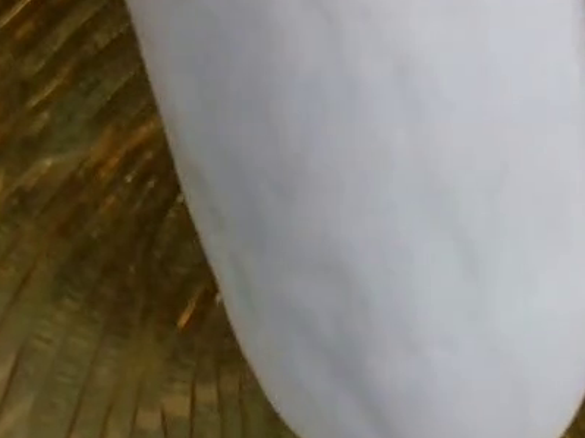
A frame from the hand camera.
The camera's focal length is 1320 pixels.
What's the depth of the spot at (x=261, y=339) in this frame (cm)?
16.1 centimetres
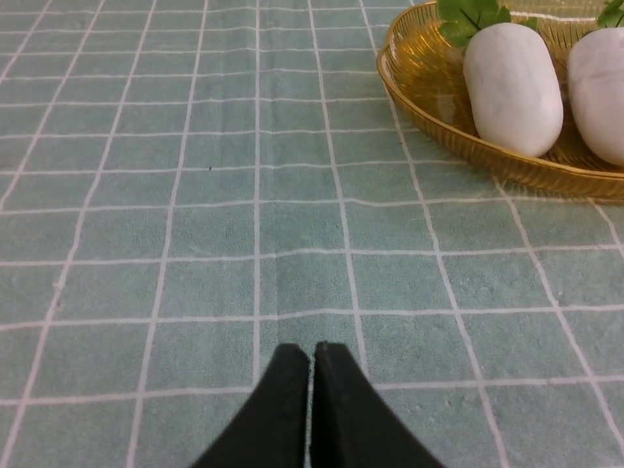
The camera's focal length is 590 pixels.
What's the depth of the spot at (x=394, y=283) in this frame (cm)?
29.5 centimetres
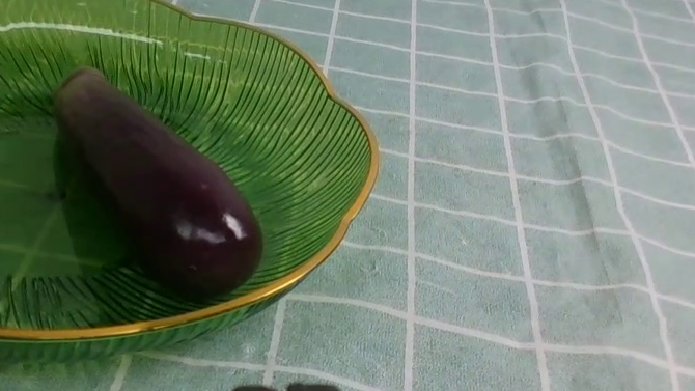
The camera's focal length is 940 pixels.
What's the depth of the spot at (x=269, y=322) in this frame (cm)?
34.1 centimetres
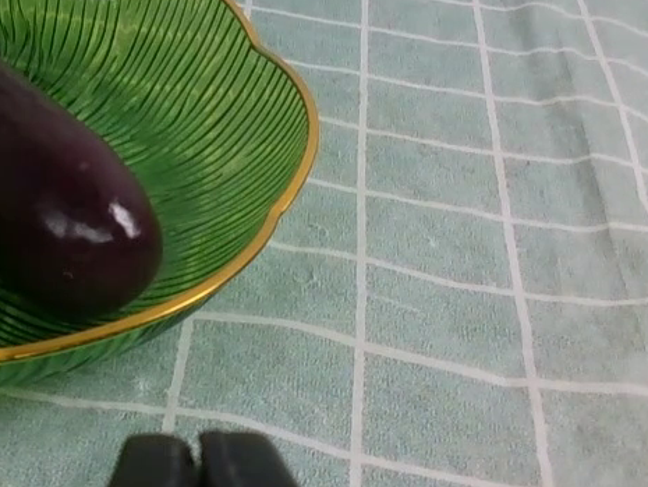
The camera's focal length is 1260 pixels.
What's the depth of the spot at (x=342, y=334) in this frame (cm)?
36.3 centimetres
